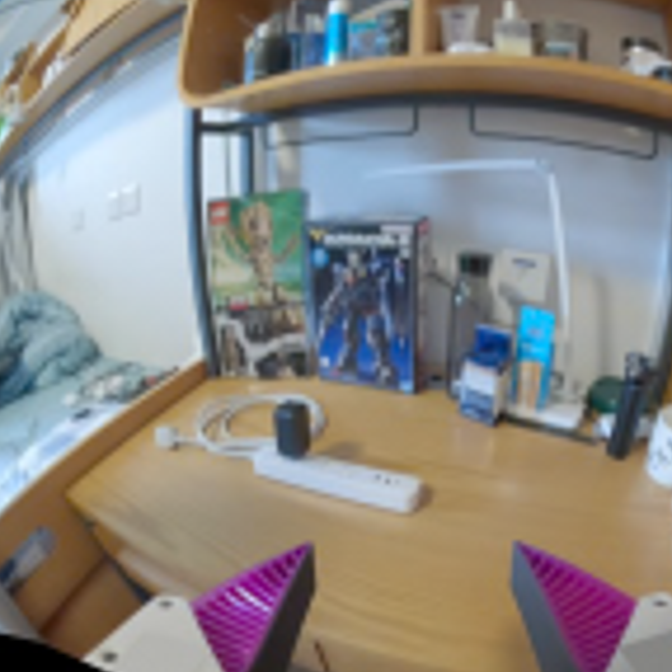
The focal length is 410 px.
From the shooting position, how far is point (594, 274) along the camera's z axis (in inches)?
25.60

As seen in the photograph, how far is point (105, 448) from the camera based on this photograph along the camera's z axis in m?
0.61

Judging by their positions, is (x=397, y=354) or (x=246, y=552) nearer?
(x=246, y=552)

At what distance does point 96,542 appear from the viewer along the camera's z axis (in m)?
0.55

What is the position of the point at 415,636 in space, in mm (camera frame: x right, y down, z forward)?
(62, 269, 293)

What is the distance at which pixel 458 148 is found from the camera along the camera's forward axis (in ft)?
2.29

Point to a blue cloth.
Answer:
[21, 359]

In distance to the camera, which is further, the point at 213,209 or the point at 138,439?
the point at 213,209

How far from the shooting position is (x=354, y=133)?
774 millimetres

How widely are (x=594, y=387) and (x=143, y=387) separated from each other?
1171mm

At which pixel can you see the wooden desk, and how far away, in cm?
(420, 570), 36.6 cm

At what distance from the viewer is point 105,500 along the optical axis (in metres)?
0.50

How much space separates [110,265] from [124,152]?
39.9 cm

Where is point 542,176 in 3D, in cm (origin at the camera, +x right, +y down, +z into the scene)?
(35.9, -30.5, 64.2)

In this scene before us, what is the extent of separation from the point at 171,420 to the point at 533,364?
624 millimetres

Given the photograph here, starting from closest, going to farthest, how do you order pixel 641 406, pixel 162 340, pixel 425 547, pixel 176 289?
pixel 425 547, pixel 641 406, pixel 176 289, pixel 162 340

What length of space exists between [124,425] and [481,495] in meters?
0.60

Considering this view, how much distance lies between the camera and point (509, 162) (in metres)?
0.54

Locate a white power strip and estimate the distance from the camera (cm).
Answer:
(345, 476), 48.3 cm

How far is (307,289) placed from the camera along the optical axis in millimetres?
729
